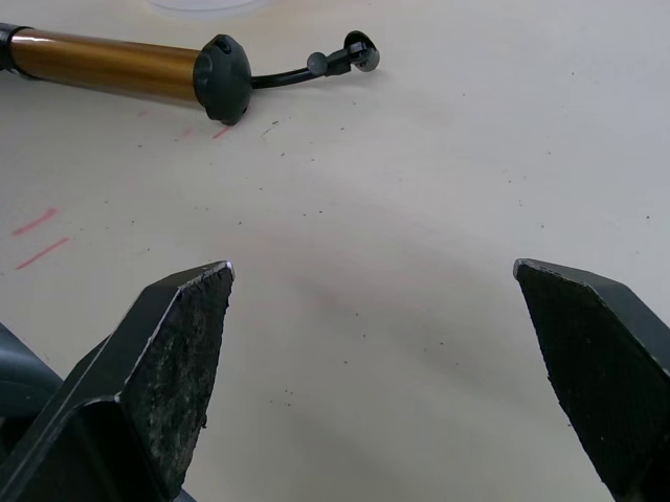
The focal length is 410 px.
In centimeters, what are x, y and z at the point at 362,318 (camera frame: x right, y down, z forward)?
(1.0, 2.5, 14.8)

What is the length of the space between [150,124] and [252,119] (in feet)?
0.19

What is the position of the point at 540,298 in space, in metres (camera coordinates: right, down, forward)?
(0.046, 0.011, 0.091)

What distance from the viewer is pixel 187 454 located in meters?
0.07

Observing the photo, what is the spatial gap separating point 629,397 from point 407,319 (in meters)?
0.08

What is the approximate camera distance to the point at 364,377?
5.15 inches

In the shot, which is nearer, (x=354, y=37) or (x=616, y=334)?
(x=616, y=334)

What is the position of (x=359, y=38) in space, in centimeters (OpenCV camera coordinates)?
(1.4, -12.1, 23.4)

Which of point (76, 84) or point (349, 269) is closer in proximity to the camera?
point (349, 269)

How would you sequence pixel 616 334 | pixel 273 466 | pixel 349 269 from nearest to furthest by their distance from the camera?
pixel 616 334, pixel 273 466, pixel 349 269

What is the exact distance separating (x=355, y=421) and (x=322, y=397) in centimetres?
1.2

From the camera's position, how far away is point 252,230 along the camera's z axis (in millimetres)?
179

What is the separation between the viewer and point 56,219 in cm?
18.7

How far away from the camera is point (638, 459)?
0.06 metres

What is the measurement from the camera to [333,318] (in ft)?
0.49

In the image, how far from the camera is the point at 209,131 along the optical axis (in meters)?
0.23

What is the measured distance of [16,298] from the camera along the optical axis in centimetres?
16.0

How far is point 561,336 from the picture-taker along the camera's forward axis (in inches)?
3.26

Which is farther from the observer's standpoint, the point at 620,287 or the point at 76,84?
the point at 76,84

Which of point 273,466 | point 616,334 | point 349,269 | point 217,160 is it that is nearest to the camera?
point 616,334

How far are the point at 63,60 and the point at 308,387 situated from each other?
9.72 inches

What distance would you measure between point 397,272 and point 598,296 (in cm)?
9.2

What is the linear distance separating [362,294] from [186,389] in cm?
9.1
